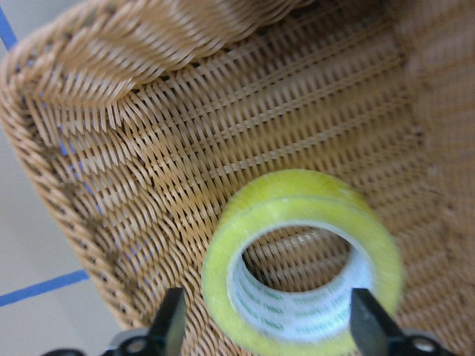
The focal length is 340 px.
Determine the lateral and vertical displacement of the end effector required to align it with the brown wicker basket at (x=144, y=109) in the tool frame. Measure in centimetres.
Shift 7.5cm to the left and 9.5cm up.
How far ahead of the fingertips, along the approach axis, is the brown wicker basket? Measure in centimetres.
Roughly 7.5cm.
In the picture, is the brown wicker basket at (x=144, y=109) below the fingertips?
No.
